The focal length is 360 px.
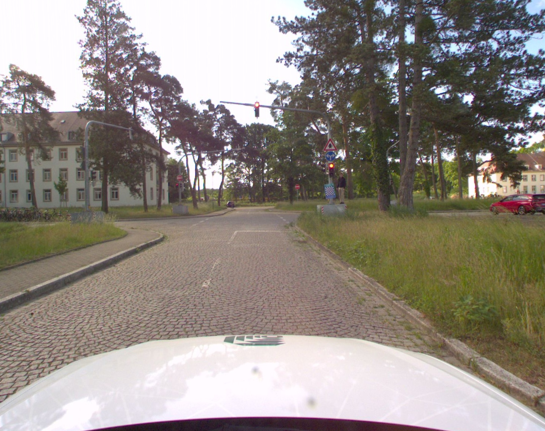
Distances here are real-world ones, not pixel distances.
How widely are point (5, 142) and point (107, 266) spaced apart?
66.6 metres

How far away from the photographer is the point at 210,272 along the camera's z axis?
7.58 meters

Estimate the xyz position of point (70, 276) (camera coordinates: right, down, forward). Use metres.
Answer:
(-4.34, 1.28, 7.47)

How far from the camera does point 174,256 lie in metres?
10.1

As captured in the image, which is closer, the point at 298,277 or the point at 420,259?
the point at 420,259

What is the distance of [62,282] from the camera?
7.15 metres

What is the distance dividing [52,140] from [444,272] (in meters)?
56.9

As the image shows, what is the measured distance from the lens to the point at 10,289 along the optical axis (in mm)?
6168

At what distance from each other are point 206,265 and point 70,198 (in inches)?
2409

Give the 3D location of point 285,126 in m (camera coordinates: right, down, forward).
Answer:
(1.65, -12.37, 50.24)

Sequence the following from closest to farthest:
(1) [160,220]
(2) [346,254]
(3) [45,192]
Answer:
(2) [346,254] < (1) [160,220] < (3) [45,192]

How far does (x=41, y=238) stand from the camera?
1220cm

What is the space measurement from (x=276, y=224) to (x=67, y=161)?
2060 inches

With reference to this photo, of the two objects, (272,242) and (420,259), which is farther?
(272,242)

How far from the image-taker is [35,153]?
58972 mm

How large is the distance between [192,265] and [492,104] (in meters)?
19.7

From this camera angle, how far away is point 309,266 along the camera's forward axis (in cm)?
867

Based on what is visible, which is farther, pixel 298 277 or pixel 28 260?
pixel 28 260

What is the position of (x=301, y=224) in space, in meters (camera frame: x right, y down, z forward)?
(1.34, 0.41, 17.93)

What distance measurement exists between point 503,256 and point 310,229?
31.9 ft

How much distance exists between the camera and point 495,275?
5.03 meters

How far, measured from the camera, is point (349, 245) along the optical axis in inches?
395

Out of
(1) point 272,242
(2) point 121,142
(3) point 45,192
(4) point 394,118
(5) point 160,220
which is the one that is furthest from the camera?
(3) point 45,192
